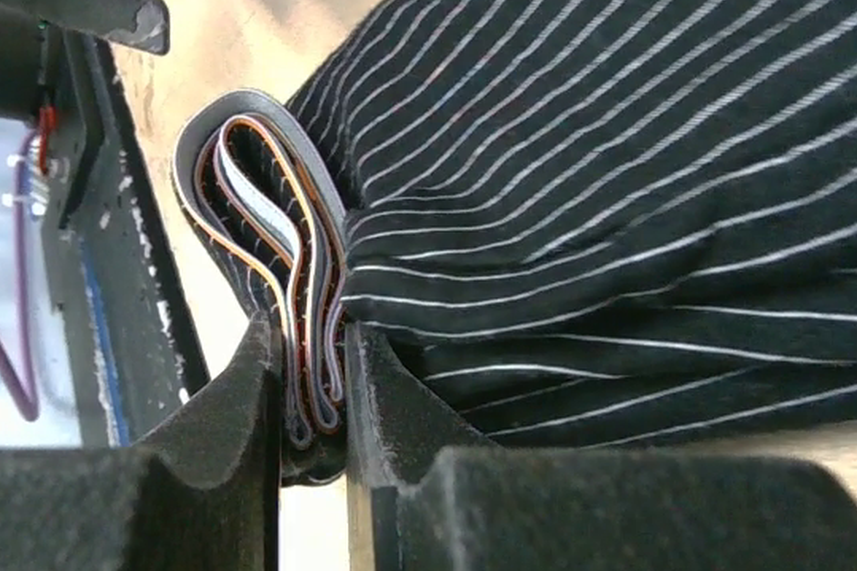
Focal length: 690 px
**Question:** How far are the fingers' ends from the cloth at 643,120 (centimeters)?
**Answer:** About 7.7 cm.

